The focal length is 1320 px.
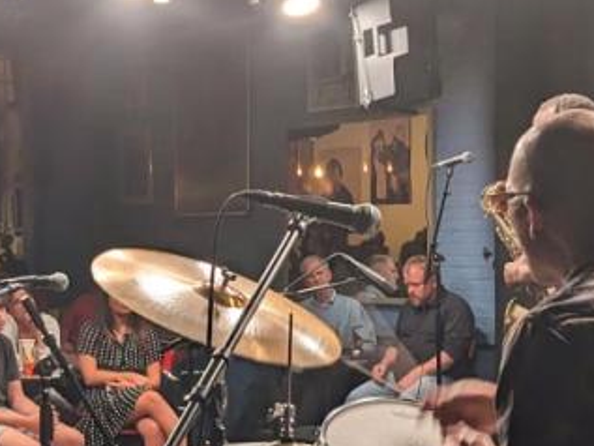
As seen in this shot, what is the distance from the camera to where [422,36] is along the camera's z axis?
7.36m

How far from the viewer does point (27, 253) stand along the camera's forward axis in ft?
34.4

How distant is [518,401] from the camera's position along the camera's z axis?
70.5 inches

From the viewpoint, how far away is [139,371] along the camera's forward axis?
6805mm

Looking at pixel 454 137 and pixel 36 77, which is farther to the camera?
pixel 36 77

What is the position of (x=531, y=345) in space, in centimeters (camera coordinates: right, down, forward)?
(32, 17, 180)

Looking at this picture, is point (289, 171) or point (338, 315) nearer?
point (338, 315)

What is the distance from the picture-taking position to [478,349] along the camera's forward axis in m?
7.16

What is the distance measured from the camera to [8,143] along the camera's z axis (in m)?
12.4

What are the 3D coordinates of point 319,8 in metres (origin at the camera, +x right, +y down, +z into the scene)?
(0.13, -1.30, 8.08)

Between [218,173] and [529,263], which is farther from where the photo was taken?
[218,173]

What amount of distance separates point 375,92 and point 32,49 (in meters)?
3.41

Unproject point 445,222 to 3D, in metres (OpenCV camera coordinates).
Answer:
(0.84, 0.00, 7.59)

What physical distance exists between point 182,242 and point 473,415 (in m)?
7.30

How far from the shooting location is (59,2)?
8342mm

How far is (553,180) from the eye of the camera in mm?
1967

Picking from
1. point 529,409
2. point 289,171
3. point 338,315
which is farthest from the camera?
point 289,171

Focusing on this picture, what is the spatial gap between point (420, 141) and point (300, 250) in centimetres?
117

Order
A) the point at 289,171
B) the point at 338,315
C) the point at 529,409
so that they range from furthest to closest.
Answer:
the point at 289,171 > the point at 338,315 > the point at 529,409

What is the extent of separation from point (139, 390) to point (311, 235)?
222cm

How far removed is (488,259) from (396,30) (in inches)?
53.6

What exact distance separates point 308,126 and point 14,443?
3.55m

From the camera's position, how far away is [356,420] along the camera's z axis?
383 centimetres
